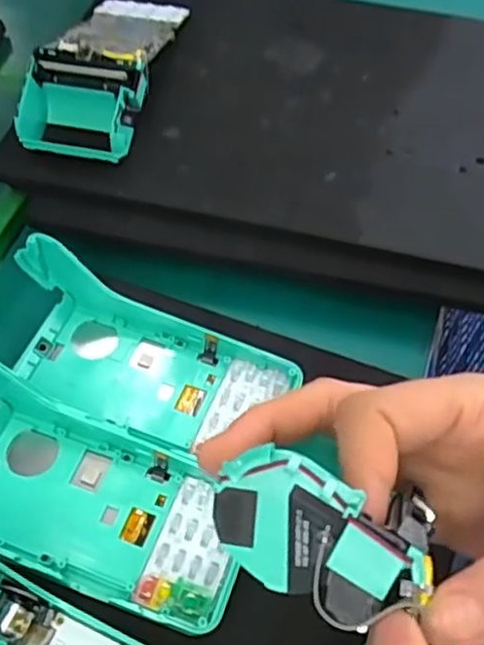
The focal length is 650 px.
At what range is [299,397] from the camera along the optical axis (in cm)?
23.2

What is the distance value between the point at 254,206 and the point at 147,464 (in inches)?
6.57

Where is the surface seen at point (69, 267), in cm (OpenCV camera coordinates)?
(-9.7, -3.1, 36.3)

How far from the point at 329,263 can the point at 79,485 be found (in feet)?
0.624

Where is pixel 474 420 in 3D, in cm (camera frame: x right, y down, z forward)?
(7.3, 3.1, 20.6)

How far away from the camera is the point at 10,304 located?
40.8 centimetres

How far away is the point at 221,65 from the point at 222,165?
0.104 m

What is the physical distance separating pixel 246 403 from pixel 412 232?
0.464 ft

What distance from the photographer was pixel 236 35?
0.493m

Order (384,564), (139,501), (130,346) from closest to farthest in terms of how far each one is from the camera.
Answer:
(384,564) < (139,501) < (130,346)

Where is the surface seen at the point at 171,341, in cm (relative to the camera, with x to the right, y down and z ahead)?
(-4.1, 1.1, 37.5)

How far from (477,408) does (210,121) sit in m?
0.294

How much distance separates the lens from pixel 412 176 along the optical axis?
0.419m

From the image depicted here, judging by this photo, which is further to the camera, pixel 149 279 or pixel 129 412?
pixel 149 279

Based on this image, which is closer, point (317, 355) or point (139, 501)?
point (139, 501)

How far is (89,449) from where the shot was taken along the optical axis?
33.6cm

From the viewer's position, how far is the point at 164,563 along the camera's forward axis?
301 mm

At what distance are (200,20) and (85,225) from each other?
205mm

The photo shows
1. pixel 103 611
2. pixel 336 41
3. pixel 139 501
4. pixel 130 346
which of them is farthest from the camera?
pixel 336 41

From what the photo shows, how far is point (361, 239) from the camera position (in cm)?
38.8

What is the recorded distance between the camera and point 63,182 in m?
0.408

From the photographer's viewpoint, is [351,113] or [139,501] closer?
[139,501]

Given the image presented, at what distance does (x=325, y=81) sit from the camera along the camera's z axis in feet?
1.527
